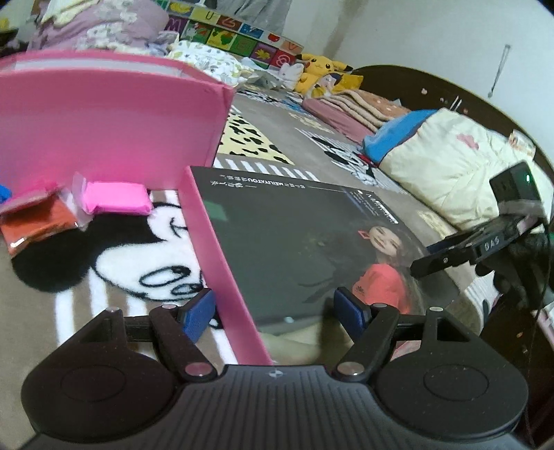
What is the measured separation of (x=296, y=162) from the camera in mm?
443

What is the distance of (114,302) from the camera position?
12.7 centimetres

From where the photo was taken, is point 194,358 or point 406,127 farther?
point 406,127

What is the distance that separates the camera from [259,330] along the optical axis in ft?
0.407

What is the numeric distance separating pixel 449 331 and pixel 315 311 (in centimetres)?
8.4

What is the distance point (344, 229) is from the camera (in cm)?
24.2

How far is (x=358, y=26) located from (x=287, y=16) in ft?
1.882

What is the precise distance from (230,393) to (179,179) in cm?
21.5

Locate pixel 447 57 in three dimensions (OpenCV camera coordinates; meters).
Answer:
(1.024, -1.027, 1.012)

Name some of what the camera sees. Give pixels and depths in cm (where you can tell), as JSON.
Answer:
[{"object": "pink clay packet", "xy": [117, 203], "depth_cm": 17.1}, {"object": "yellow plush toy", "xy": [322, 69], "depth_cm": 158.1}, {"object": "pillow", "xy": [450, 156], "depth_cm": 61.7}, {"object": "orange packet", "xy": [37, 225]}]

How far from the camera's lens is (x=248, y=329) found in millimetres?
127

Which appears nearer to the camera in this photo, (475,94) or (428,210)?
(428,210)

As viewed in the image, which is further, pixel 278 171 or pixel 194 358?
pixel 278 171

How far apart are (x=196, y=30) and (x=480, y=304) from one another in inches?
73.92

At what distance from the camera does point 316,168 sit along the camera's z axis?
18.13 inches

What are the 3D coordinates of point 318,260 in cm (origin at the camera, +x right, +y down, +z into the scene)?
(3.2, 2.2, 18.8)

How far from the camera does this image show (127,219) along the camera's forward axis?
0.179 metres

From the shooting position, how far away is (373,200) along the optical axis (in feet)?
1.133
